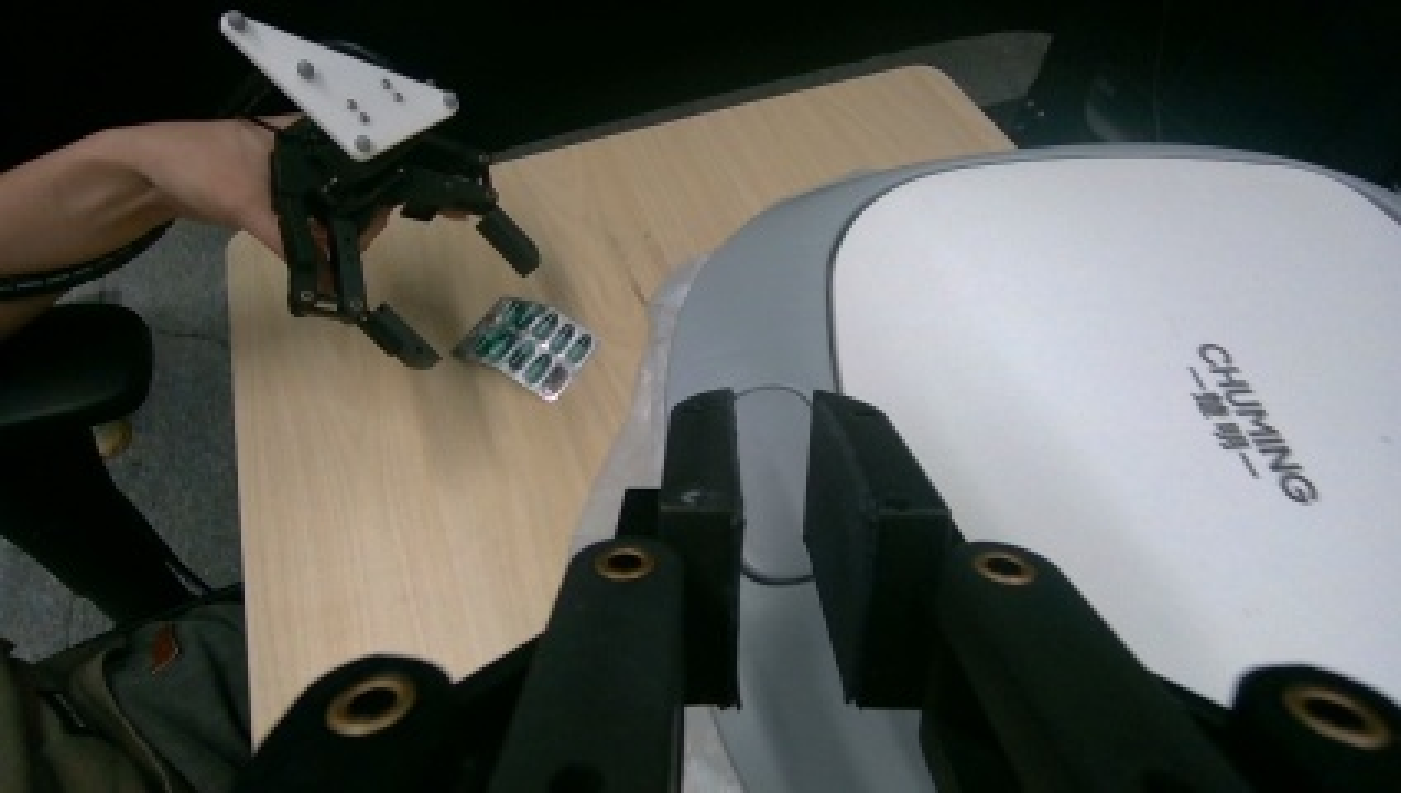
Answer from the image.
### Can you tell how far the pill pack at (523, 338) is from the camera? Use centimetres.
Around 45.6 cm

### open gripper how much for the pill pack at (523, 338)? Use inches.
Around 2.9 in

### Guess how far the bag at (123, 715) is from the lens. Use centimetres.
Around 41.6 cm

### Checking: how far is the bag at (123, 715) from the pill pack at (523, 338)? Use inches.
Around 12.6 in

